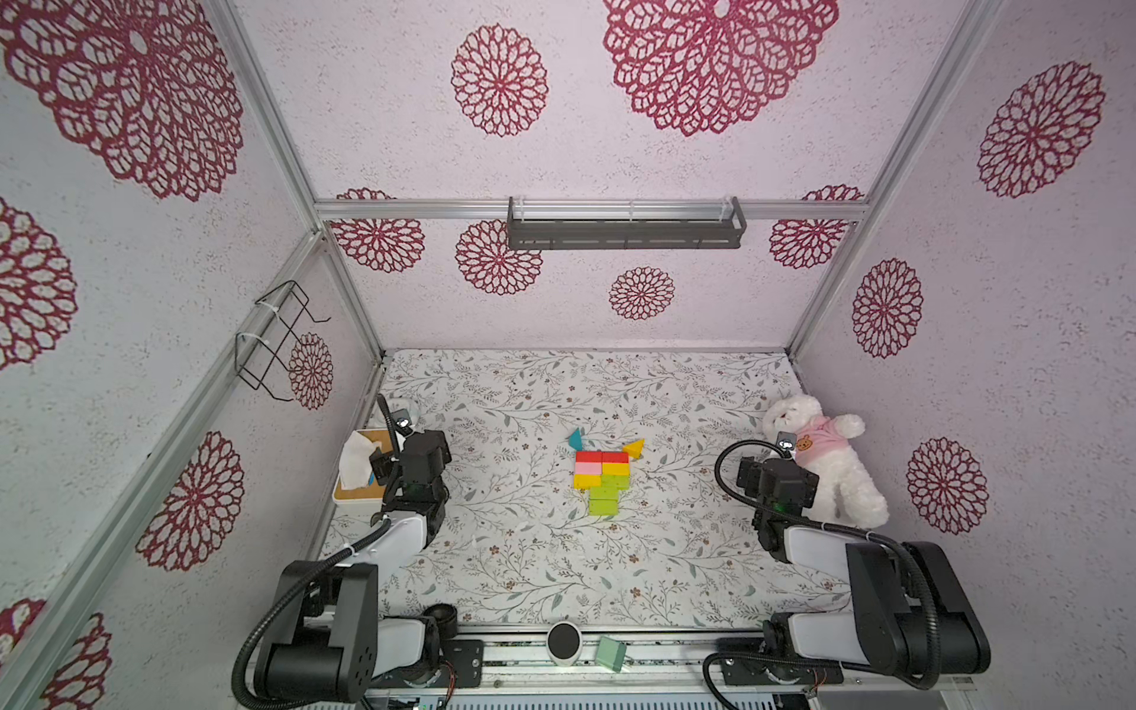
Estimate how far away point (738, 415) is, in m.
1.105
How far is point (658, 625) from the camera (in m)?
0.801
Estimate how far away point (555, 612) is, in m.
0.813
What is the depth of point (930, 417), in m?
0.820
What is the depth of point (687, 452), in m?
1.034
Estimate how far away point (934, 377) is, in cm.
81.9
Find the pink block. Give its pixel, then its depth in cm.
(589, 467), 99.1 cm
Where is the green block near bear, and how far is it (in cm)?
(621, 481), 96.5 cm
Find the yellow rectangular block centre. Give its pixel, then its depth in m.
(619, 467), 0.995 m
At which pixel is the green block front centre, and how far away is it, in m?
(599, 491), 0.952 m
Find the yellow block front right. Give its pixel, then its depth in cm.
(581, 481), 99.0 cm
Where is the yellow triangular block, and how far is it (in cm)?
(635, 449), 102.1 cm
